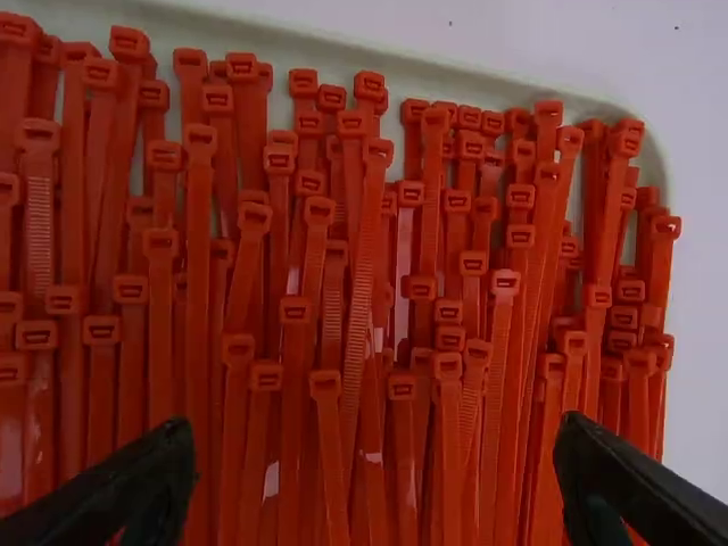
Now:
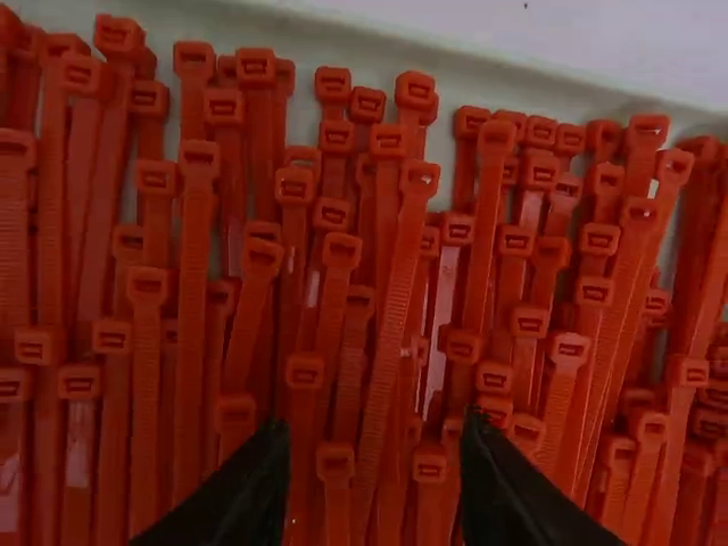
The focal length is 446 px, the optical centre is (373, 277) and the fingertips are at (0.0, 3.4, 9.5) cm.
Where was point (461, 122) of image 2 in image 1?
[407, 111]
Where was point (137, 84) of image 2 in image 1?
[144, 83]
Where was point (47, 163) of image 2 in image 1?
[68, 147]
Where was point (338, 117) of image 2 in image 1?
[309, 108]
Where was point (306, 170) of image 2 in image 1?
[288, 145]
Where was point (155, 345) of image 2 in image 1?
[168, 293]
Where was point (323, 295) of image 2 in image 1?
[306, 247]
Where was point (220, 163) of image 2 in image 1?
[217, 143]
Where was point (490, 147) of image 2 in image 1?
[431, 128]
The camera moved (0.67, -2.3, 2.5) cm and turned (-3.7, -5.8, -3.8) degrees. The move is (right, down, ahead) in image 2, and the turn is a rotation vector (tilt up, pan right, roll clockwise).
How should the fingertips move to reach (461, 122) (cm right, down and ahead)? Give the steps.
Same point in image 1: (407, 111)
Lens distortion: small
Without the rotation = (407, 111) rotated by (3.7, 5.8, 3.8) degrees = (467, 79)
Parallax in y = 79 - 122 = -43 px
Pixels from centre = 79 - 277 = -198 px
Depth = (focal length * move down - pixels from centre * move ahead) / parallax = (446 * (-2.3) - (-198) * 2.5) / (-43) = (-1025.8 - (-495)) / (-43) = -530.8 / (-43) = 12.3 cm
Right of the camera = (x - centre x) * depth / focal length = (461 - 373) * 12.3 / 446 = 2.4 cm
Down from the camera = (y - centre y) * depth / focal length = (122 - 277) * 12.3 / 446 = -4.3 cm
From the fingertips = (right, down, depth) - fingertips = (2.4, -4.3, 12.3) - (0.0, 3.4, 9.5) = (2.4, -7.7, 2.8) cm
Would closing now pinch that exact spot? no
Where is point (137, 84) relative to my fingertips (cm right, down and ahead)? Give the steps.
Same point in image 1: (144, 83)
Lens distortion: small
Without the rotation = (144, 83) rotated by (3.7, 5.8, 3.8) degrees = (206, 44)
Parallax in x = 206 - 137 = 69 px
Pixels from centre = 206 - 373 = -167 px
Depth = (focal length * move right - pixels from centre * move ahead) / parallax = (446 * 0.67 - (-167) * 2.5) / 69 = (298.82 - (-417.5)) / 69 = 716.32 / 69 = 10.4 cm
Right of the camera = (x - centre x) * depth / focal length = (137 - 373) * 10.4 / 446 = -5.5 cm
Down from the camera = (y - centre y) * depth / focal length = (84 - 277) * 10.4 / 446 = -4.5 cm
From the fingertips = (right, down, depth) - fingertips = (-5.5, -4.5, 10.4) - (0.0, 3.4, 9.5) = (-5.5, -7.9, 0.9) cm
Would closing now pinch that exact spot? no
